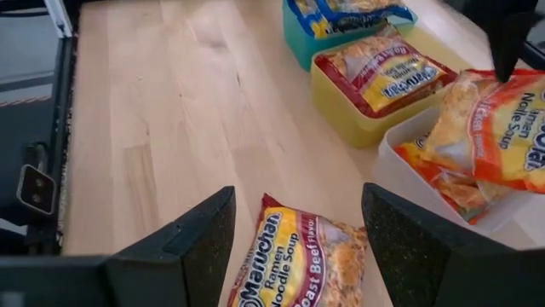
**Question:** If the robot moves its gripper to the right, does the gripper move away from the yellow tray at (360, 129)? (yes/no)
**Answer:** no

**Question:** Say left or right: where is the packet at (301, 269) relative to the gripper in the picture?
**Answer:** right

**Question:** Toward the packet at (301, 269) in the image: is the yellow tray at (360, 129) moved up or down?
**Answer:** down

